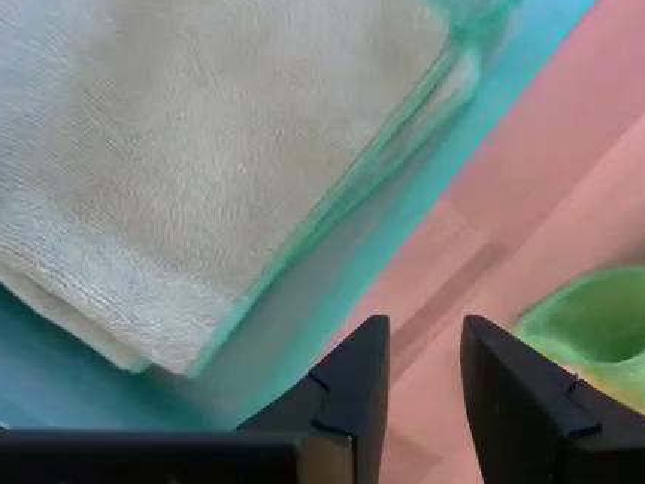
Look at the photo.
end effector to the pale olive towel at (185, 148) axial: 103 millimetres
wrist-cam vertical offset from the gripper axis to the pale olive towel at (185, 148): 30 millimetres up
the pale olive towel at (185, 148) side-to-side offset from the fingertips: 91 millimetres to the left
